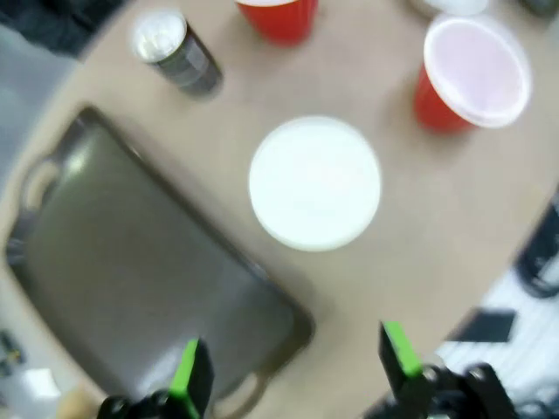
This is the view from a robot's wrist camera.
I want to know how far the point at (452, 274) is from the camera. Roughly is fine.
28 centimeters
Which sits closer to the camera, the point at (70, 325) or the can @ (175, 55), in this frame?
the can @ (175, 55)
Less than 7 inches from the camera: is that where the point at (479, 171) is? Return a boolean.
false
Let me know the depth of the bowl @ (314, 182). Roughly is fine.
26 centimeters
